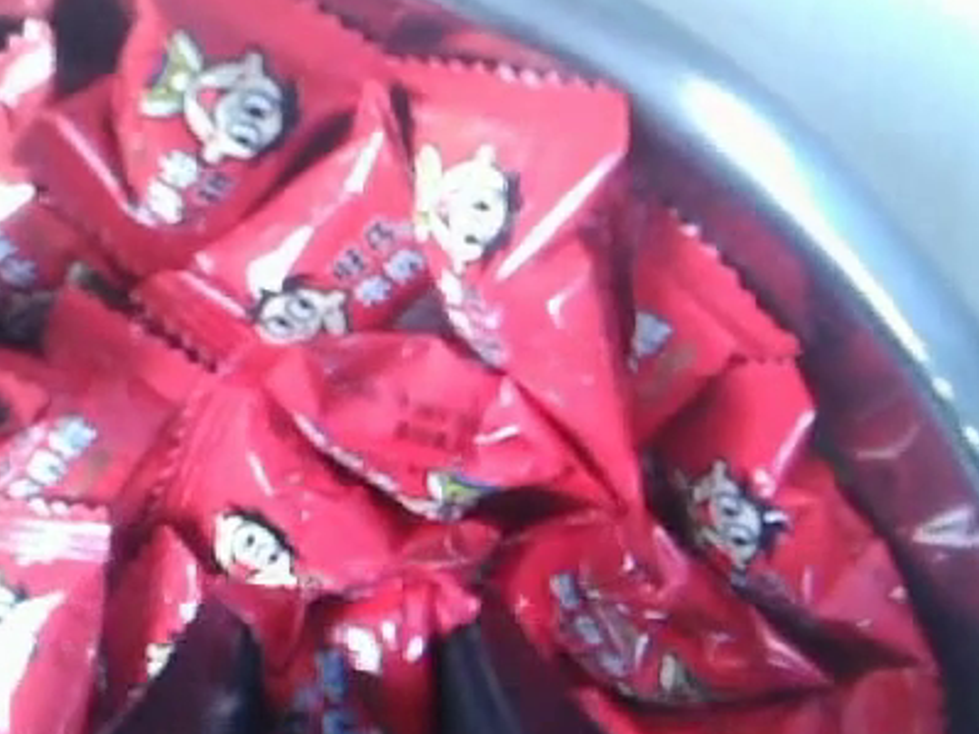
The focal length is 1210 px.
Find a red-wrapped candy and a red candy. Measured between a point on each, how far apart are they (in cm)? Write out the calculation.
Red-wrapped candy: pixel (403, 408), depth ≈ 13.0 cm
Red candy: pixel (599, 585), depth ≈ 13.9 cm
Gap across the image ≈ 3.1 cm
Depth gap = 13.9 - 13.0 = 0.9 cm
Total distance = √(gap across the image² + depth gap²) = √(3.1² + 0.9²) = 3.2 cm
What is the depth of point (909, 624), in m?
0.133
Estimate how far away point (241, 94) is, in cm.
12.3
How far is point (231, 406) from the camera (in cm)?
13.4
